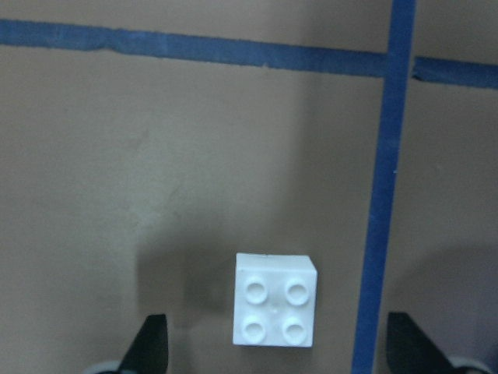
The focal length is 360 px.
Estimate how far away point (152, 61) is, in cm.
15.2
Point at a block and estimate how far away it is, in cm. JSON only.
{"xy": [275, 286], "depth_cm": 14.4}
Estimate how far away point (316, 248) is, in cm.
16.4
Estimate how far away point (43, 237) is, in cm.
15.8
